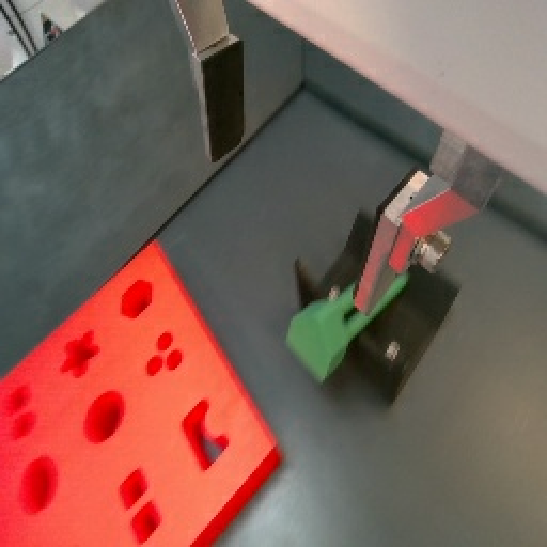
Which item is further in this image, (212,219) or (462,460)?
(212,219)

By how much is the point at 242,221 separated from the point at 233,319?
109 millimetres

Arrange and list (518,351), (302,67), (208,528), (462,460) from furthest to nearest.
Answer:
1. (302,67)
2. (518,351)
3. (462,460)
4. (208,528)

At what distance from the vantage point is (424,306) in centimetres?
34.2

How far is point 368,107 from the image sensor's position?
0.468 m

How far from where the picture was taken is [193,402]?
0.306 meters

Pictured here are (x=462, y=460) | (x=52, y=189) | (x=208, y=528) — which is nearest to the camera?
(x=208, y=528)

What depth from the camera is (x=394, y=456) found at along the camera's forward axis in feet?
0.999

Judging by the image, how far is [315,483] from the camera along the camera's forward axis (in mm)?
306

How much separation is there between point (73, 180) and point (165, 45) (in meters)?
0.180

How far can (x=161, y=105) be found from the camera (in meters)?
0.449

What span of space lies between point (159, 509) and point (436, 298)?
0.295 meters

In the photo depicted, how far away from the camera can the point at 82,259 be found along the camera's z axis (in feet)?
1.393

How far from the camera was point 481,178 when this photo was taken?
83 mm

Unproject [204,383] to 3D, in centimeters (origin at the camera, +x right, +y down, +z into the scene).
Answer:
(-5.9, 7.5, 31.1)

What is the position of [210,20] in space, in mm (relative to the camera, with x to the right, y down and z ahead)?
(-20, -68, 117)

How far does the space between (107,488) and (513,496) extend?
34.4cm

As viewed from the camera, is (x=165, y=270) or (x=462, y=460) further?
(x=165, y=270)

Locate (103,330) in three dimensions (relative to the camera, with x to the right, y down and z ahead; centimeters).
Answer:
(-17.5, 4.4, 35.6)

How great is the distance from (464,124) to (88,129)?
1.499ft

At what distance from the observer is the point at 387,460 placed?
304 mm

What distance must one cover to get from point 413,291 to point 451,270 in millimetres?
59

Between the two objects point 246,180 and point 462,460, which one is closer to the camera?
point 462,460
